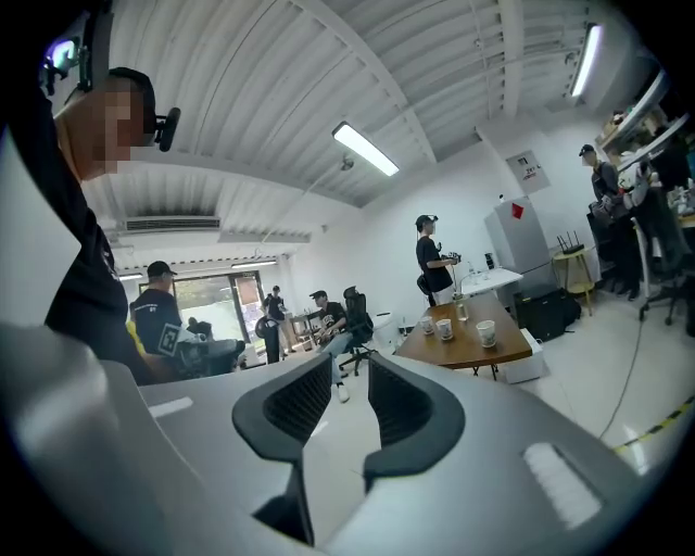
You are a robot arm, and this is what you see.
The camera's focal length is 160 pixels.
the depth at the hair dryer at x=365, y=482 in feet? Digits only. not in the image
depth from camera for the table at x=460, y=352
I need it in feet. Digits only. 1.8
